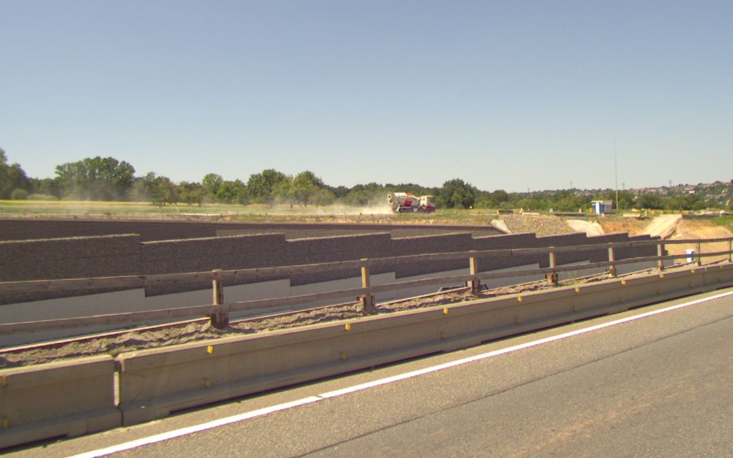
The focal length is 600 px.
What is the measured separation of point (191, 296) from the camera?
36265mm

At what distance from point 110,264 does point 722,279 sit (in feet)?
98.3

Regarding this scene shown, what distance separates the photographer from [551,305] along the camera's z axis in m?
8.60

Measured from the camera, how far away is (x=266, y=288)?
39.7 metres

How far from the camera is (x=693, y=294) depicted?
1180 centimetres

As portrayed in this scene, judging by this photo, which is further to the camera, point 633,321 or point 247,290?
point 247,290

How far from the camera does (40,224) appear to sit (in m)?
74.3

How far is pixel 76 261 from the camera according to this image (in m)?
32.2

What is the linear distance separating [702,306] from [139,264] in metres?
30.7

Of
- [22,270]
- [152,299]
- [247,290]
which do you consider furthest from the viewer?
[247,290]

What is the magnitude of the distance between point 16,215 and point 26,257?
51839mm

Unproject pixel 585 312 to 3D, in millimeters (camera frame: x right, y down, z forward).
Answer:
(3244, 1188, 9074)

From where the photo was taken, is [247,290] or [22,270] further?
[247,290]

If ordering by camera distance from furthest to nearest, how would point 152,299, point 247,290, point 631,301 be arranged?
point 247,290 → point 152,299 → point 631,301

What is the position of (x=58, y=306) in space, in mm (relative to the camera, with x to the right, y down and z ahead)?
(-16185, 3884, 31389)

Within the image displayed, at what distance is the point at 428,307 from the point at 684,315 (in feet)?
17.9

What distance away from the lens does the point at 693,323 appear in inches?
328

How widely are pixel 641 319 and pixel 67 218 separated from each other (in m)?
79.8

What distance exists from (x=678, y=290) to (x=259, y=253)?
3113cm

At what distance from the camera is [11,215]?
74621mm

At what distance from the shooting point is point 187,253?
3643 cm

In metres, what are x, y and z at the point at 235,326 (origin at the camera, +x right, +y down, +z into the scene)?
(-7.26, 5.12, 33.13)

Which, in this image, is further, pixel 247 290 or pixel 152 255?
pixel 247 290
